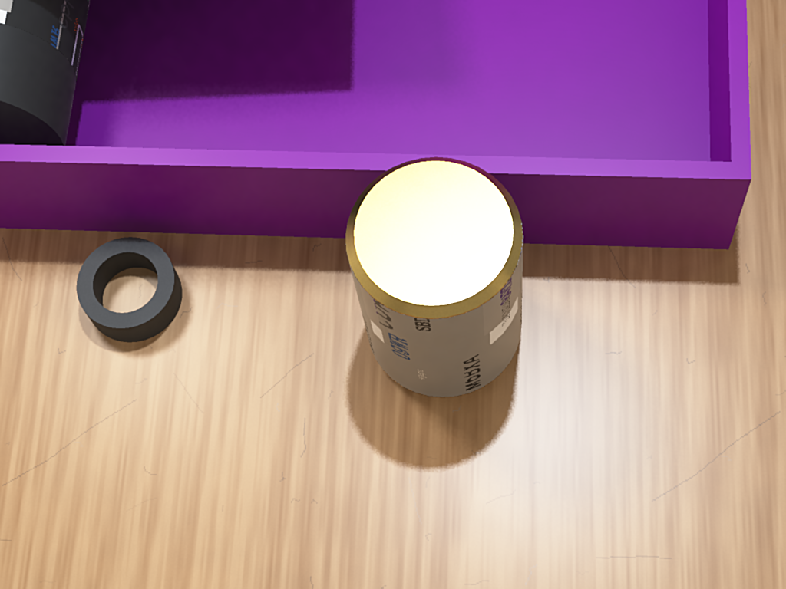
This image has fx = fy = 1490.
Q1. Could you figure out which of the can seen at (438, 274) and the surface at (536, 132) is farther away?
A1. surface at (536, 132)

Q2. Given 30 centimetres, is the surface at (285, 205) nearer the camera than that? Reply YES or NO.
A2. NO

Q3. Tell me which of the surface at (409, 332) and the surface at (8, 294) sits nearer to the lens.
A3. surface at (409, 332)

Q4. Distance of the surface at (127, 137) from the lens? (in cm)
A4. 76.9

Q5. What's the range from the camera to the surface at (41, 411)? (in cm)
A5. 71.8

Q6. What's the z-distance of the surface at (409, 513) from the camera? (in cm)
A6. 68.5

